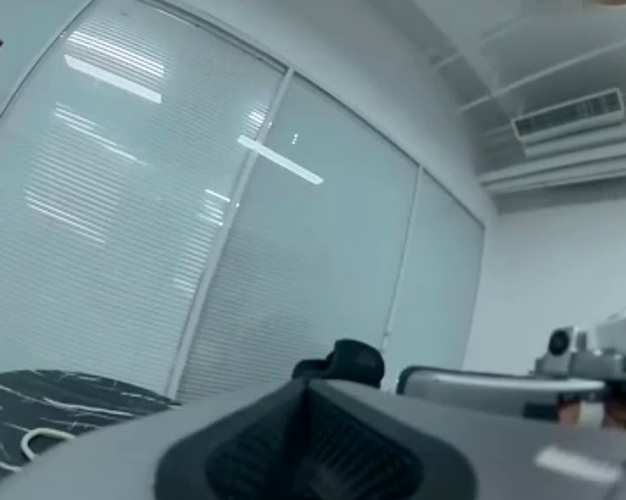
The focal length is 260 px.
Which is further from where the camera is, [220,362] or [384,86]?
[384,86]

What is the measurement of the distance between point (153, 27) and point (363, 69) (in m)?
1.543

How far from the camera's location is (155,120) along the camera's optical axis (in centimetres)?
112.3

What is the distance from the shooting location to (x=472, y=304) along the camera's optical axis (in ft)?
8.204

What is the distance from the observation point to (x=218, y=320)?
1238mm

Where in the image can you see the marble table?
(11,413)

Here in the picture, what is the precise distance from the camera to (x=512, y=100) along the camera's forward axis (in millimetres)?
2259

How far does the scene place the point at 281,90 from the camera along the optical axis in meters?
1.503

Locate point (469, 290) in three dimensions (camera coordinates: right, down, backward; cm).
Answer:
(157.1, 40.0, -247.0)

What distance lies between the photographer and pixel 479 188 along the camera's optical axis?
2.724 m

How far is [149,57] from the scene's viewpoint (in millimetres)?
1097

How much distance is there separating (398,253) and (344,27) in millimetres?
1912

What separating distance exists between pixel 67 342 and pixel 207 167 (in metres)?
1.079

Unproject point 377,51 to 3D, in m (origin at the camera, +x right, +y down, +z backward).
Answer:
(0.598, -1.743, -2.006)

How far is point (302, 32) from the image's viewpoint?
1.607 metres

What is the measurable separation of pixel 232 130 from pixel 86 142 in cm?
74.8

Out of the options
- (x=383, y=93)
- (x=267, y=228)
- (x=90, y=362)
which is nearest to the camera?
(x=90, y=362)

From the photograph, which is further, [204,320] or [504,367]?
[504,367]
